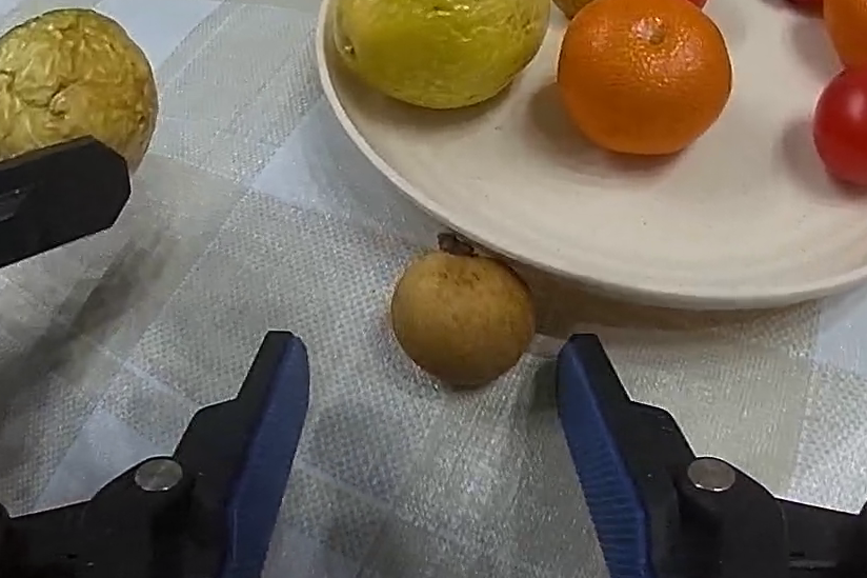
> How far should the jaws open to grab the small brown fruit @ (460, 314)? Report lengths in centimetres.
about 2.8 centimeters
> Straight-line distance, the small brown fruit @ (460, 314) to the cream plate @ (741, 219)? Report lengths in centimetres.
about 7.6 centimeters
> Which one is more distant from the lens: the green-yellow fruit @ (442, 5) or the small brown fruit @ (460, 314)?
the green-yellow fruit
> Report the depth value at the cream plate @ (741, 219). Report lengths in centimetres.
about 14.3 centimeters
